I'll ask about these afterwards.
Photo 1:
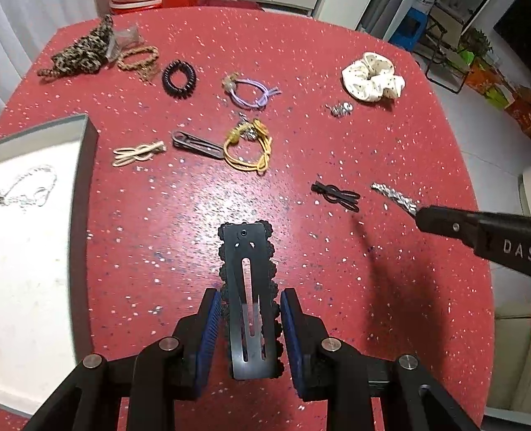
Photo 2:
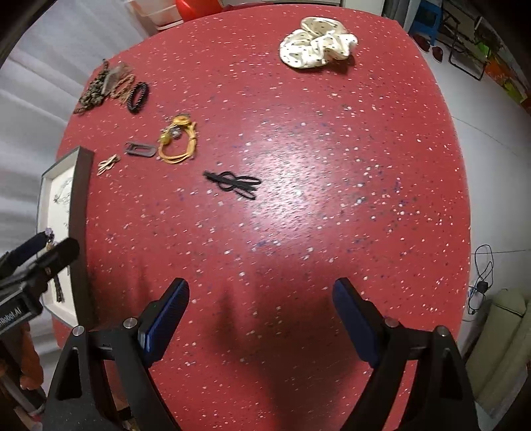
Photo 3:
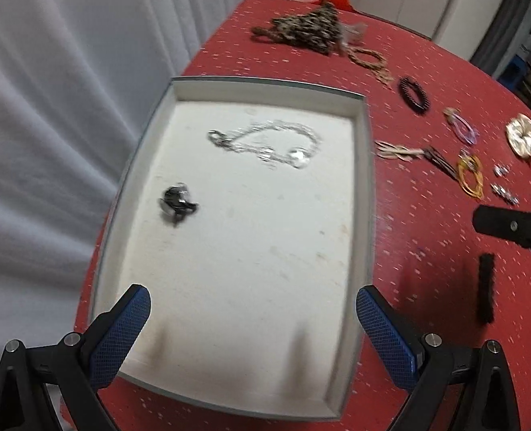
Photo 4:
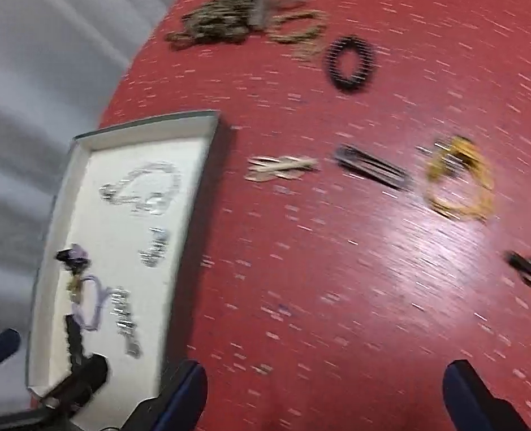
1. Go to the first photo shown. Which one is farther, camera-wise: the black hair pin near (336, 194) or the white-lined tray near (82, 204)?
the black hair pin
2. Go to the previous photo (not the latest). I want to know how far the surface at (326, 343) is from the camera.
7.0 inches
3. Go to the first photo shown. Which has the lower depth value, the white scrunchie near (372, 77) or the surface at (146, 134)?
the surface at (146, 134)
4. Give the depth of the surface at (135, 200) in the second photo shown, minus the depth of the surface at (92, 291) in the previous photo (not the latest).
2.0 inches
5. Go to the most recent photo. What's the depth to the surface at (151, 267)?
11.3 inches
